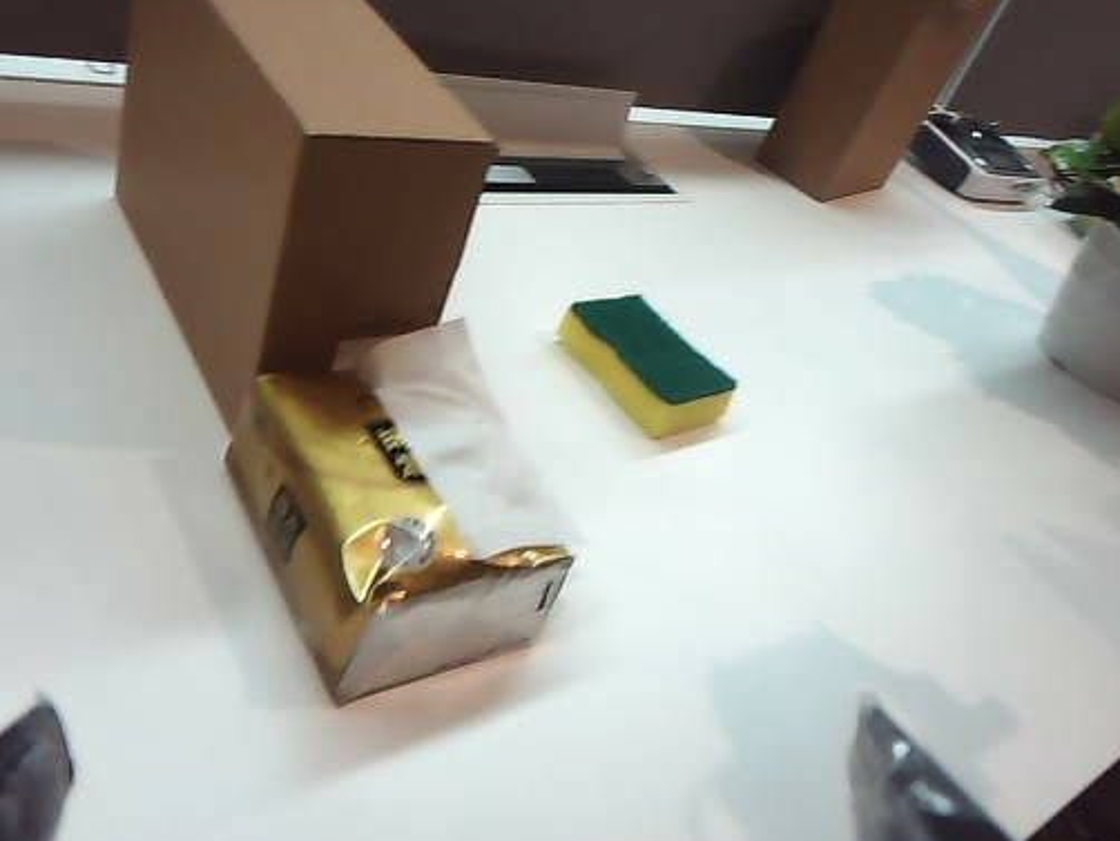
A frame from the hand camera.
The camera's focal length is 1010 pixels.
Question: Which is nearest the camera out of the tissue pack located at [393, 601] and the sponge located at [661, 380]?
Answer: the tissue pack

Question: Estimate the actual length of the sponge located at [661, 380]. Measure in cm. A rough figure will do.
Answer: approximately 11 cm

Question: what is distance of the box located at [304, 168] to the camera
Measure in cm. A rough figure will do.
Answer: approximately 41 cm

